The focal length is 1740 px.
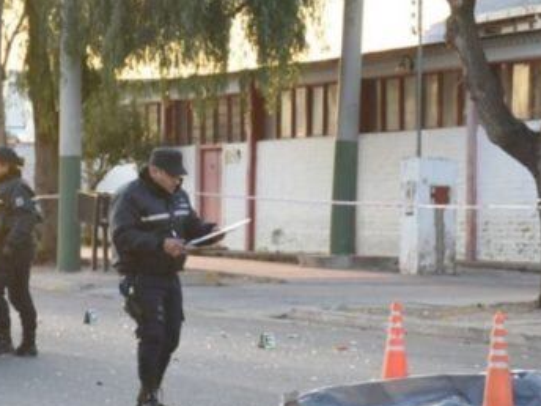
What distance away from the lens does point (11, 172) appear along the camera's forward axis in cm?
1520

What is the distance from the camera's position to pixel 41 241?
33041 mm

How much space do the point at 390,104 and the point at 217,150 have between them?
731cm

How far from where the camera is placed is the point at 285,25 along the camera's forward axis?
100 ft

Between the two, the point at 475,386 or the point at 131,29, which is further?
the point at 131,29

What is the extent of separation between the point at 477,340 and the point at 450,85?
1775 cm

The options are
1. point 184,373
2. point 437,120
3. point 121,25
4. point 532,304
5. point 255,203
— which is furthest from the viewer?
point 255,203

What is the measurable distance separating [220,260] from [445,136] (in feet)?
19.2

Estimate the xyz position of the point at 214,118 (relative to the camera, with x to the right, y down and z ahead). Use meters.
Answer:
(-1.42, -2.14, 44.36)

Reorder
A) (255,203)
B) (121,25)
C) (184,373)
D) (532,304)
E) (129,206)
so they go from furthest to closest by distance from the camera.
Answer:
1. (255,203)
2. (121,25)
3. (532,304)
4. (184,373)
5. (129,206)

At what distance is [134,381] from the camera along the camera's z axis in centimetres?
1346

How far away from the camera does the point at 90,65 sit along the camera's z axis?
31.1 metres

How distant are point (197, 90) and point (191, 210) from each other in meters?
20.2

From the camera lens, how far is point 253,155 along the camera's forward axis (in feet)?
139

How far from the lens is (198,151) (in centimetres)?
4473

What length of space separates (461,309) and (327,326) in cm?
198

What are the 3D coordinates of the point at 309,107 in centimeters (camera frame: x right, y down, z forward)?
(89, -221, 4070)

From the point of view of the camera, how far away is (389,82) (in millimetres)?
37767

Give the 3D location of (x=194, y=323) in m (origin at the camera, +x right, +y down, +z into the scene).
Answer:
(-0.90, 1.42, 20.57)

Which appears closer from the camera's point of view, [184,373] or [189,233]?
[189,233]

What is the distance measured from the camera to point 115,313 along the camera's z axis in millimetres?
21493

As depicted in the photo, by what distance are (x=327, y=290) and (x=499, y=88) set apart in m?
5.77

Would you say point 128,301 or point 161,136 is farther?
point 161,136
